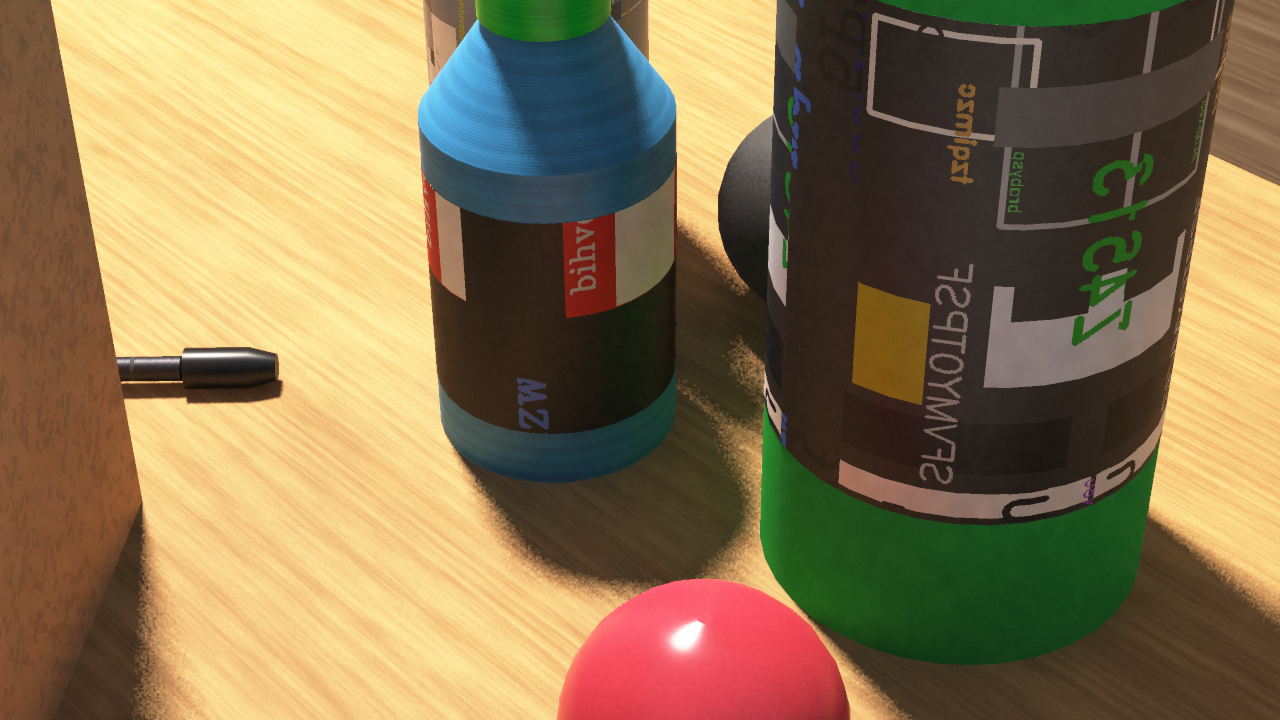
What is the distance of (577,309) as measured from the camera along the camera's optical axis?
1.645 feet

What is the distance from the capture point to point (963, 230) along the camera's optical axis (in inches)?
16.31

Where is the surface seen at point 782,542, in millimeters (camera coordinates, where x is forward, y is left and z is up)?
(493, -32, -41)

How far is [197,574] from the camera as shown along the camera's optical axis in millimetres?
505

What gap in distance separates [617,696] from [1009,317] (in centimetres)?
10.5

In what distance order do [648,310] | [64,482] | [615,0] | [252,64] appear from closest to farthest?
[64,482] < [648,310] < [615,0] < [252,64]

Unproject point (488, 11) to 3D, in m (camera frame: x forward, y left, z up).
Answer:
(0.478, 0.033, 0.076)

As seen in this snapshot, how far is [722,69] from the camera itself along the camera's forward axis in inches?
27.35

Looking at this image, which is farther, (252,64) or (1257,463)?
(252,64)

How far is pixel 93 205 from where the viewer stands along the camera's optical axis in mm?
633

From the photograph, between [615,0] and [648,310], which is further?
[615,0]

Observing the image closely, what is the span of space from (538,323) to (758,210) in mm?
79

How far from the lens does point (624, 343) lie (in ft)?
1.68

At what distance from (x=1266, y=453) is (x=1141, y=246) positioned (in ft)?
0.44

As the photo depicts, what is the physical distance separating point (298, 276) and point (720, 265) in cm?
11.5

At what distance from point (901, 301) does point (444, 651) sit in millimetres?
132

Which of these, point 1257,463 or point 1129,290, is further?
point 1257,463

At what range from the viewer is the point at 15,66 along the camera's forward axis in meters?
0.43

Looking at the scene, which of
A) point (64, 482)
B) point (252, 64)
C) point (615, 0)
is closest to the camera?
point (64, 482)

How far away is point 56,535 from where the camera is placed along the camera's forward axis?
1.526 ft

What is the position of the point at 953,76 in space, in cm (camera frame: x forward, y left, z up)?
(39.6, -5.6, 5.1)

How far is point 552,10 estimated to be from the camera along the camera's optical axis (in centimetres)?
47.2

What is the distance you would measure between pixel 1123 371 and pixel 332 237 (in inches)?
10.10
